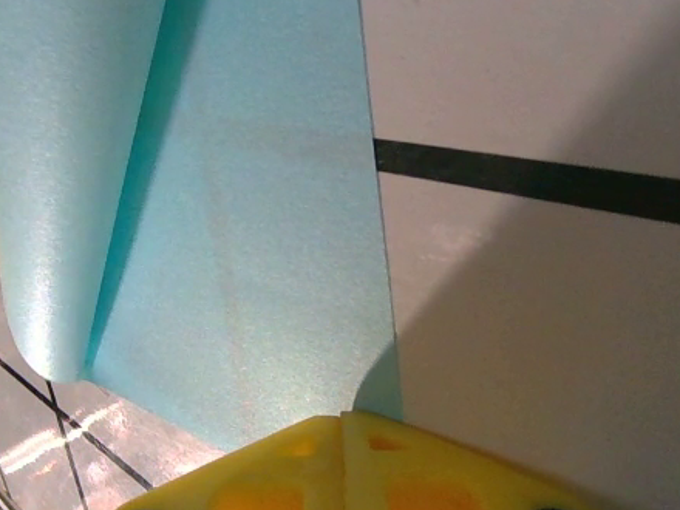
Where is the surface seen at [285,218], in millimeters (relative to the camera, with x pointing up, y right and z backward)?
(5, -8, -87)

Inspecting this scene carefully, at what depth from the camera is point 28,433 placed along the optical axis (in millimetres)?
230

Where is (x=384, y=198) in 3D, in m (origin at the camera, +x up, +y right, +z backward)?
(0.007, 0.005, -0.074)

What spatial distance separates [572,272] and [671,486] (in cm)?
2.4

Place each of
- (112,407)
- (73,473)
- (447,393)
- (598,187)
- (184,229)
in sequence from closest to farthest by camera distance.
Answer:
(598,187) → (447,393) → (184,229) → (112,407) → (73,473)

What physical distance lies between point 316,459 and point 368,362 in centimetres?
1.6

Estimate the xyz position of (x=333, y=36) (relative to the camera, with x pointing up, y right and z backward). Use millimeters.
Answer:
(25, -1, -70)

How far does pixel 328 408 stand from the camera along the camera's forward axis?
98 millimetres

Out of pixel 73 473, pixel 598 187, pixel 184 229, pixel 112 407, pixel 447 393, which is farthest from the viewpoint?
pixel 73 473

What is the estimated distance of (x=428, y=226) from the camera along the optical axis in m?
0.071

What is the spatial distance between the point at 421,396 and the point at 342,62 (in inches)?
1.75

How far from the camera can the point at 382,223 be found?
0.248ft

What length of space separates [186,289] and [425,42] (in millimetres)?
69

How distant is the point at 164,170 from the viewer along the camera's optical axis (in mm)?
102

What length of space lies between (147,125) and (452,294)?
0.059m

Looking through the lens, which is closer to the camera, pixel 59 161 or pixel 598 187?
pixel 598 187

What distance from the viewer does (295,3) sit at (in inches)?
2.82

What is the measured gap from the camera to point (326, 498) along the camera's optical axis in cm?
6.8

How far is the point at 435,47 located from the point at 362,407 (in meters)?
0.054

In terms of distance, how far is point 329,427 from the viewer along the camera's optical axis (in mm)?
85

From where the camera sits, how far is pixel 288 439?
0.270ft

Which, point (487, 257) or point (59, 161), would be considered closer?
point (487, 257)
